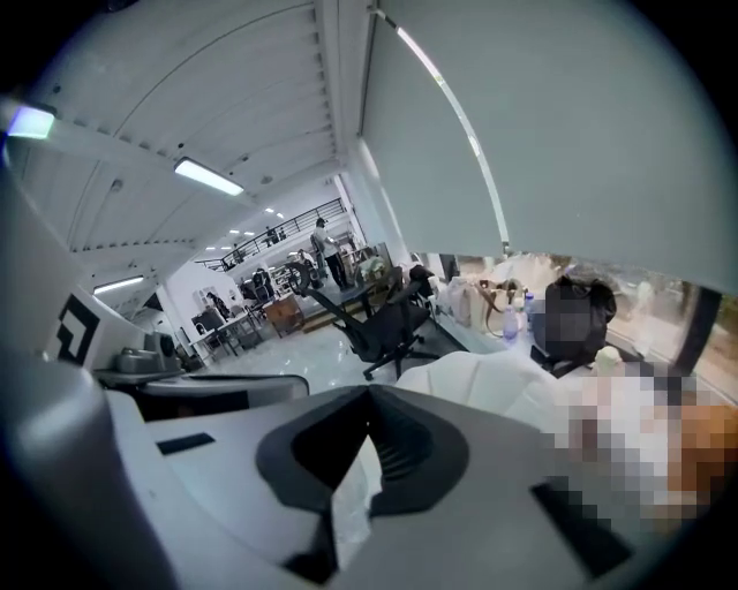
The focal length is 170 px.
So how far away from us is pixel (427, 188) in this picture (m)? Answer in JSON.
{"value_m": 1.161}

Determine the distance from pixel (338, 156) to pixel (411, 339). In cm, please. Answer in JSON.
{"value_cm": 322.1}

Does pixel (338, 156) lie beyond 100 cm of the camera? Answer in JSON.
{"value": true}

